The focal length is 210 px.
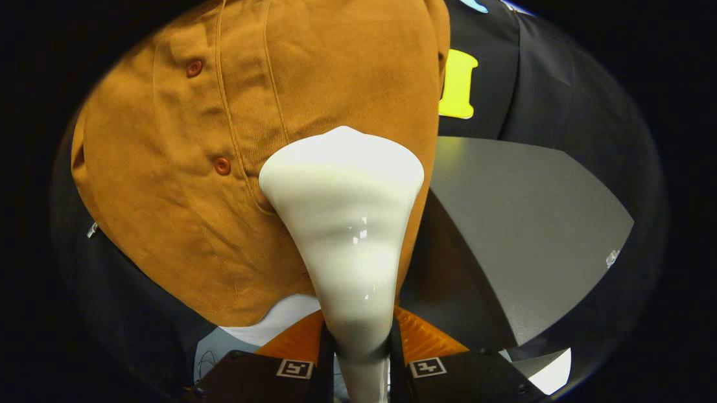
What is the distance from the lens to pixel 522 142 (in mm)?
699

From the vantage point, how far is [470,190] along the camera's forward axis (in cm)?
18.9

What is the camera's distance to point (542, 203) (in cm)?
18.1

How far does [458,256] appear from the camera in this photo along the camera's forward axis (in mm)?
152

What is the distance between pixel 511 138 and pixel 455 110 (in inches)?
14.14

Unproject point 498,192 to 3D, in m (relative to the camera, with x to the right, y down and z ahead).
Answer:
(0.148, -0.014, 0.189)

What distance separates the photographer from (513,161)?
246 millimetres

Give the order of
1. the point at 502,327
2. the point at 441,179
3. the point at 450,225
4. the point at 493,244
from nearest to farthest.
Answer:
1. the point at 502,327
2. the point at 493,244
3. the point at 450,225
4. the point at 441,179

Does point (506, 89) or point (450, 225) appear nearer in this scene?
point (450, 225)

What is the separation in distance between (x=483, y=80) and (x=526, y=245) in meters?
0.769

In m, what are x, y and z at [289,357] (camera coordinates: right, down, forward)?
(-0.031, 0.077, 0.064)

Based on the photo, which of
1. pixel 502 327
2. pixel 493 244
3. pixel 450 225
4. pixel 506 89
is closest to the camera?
pixel 502 327

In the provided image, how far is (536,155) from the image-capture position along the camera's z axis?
27.6 cm

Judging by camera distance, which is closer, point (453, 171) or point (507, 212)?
point (507, 212)

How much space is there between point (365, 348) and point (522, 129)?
40.54 inches

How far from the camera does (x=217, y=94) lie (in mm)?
102

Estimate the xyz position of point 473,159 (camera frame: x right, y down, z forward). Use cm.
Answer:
(14.4, -6.4, 23.5)

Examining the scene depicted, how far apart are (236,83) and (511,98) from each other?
98.9 cm

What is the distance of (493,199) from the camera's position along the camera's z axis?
7.05 inches

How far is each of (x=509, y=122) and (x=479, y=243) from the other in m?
0.916

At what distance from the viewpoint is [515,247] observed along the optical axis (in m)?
0.134

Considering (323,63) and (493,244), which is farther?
(493,244)

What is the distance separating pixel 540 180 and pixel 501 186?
0.339 feet
